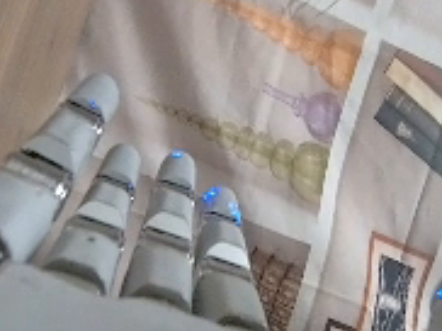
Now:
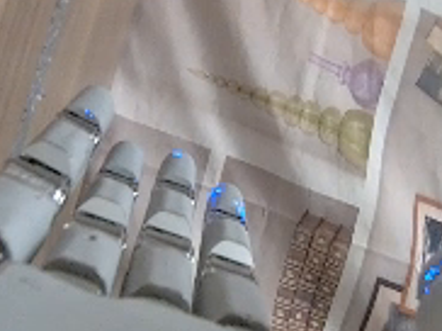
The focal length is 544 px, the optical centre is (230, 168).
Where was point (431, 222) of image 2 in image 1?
[387, 261]
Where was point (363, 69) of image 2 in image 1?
[319, 101]
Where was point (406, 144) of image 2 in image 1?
[363, 180]
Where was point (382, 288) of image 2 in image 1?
[333, 329]
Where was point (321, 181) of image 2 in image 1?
[272, 216]
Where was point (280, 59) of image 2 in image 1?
[232, 89]
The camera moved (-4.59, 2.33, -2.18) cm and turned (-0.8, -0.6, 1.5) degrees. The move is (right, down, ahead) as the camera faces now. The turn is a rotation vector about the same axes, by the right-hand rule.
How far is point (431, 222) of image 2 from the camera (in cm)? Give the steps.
Same point in image 1: (387, 261)
Lens distortion: small, but non-square pixels can throw off triangulation
Depth by eye: about 58.9 cm
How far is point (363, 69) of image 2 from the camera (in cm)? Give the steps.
Same point in image 1: (319, 101)
Lens distortion: small, but non-square pixels can throw off triangulation
Depth by eye: about 57.4 cm
